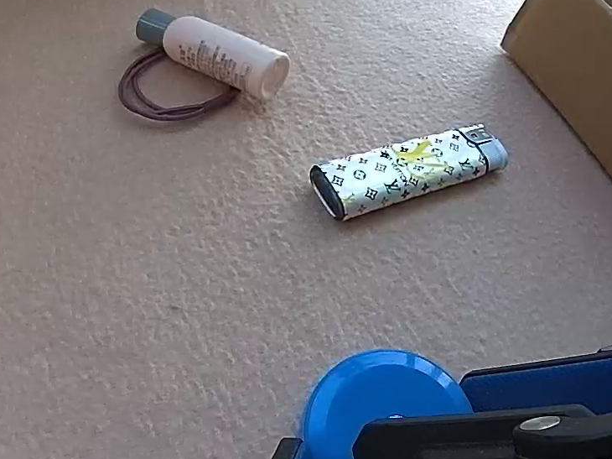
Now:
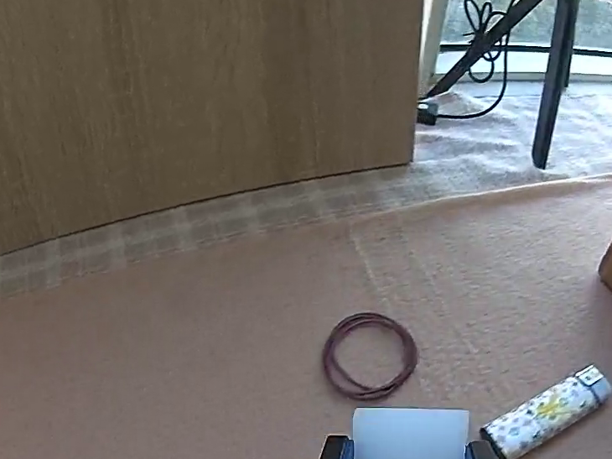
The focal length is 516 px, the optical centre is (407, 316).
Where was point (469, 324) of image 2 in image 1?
[320, 62]
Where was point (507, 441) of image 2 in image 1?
[347, 185]
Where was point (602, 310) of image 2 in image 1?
[499, 80]
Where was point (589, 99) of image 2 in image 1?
out of view
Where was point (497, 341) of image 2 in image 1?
[355, 82]
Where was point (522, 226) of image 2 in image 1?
out of view
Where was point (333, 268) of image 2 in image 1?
[164, 1]
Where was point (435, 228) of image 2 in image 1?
out of view
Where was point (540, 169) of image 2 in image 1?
out of view
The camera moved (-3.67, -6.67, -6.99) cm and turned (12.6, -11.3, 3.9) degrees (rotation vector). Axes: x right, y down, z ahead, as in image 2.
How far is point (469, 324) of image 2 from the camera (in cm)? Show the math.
Match in image 1: (320, 62)
Lens distortion: too large to triangulate
Depth ≈ 29.8 cm
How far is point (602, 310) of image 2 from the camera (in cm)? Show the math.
Match in image 1: (499, 80)
Lens distortion: too large to triangulate
Depth ≈ 31.9 cm
